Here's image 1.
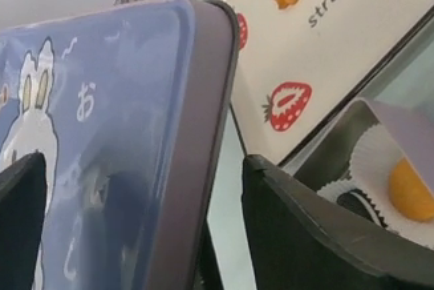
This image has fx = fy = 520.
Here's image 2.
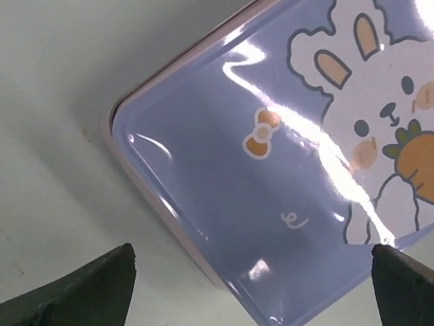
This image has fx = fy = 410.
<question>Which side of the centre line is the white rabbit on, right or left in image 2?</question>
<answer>right</answer>
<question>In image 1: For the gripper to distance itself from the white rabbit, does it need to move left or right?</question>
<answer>right</answer>
